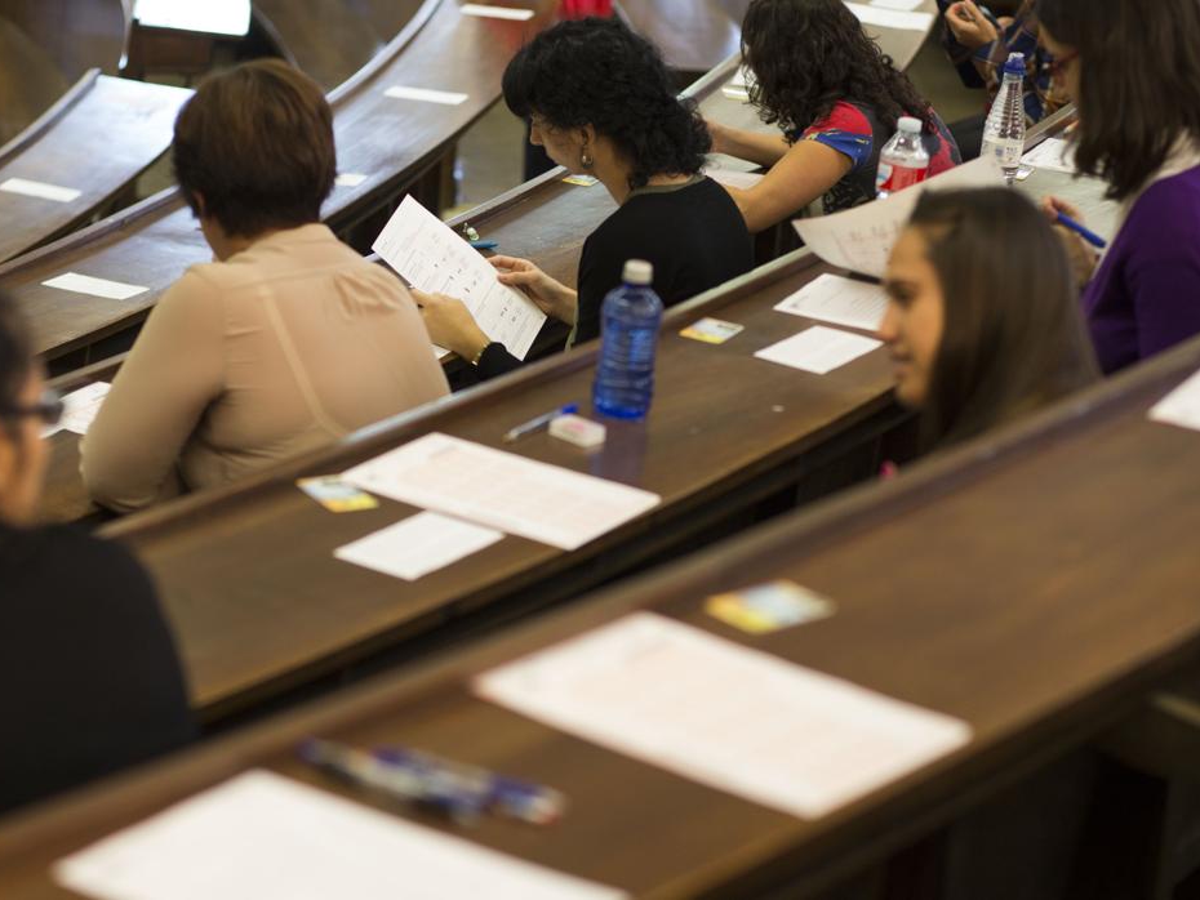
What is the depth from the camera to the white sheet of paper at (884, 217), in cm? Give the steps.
Edges: (808, 250), (1006, 182)
Actual size across the line of sight ≈ 37.3 cm
Size in pixels = √((1006 − 808)² + (250 − 182)²) = 209 px
Focal length ≈ 1870 px
Distance = focal length × actual size ÷ size in pixels = 1870 × 37.3 ÷ 209 = 333.7 cm
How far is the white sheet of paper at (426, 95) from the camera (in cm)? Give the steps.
Edges: (385, 91), (467, 100)
Actual size across the line of sight ≈ 24.8 cm
Size in pixels = √((467 − 385)² + (100 − 91)²) = 82 px
Distance = focal length × actual size ÷ size in pixels = 1870 × 24.8 ÷ 82 = 565.6 cm
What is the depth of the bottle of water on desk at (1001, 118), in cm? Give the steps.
Edges: (1021, 53), (1004, 180)
Actual size across the line of sight ≈ 32.9 cm
Size in pixels = √((1021 − 1004)² + (180 − 53)²) = 128 px
Distance = focal length × actual size ÷ size in pixels = 1870 × 32.9 ÷ 128 = 480.6 cm
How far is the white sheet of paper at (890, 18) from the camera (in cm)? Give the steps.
Edges: (846, 6), (934, 18)
Actual size across the line of sight ≈ 27.4 cm
Size in pixels = √((934 − 846)² + (18 − 6)²) = 89 px
Distance = focal length × actual size ÷ size in pixels = 1870 × 27.4 ÷ 89 = 575.7 cm
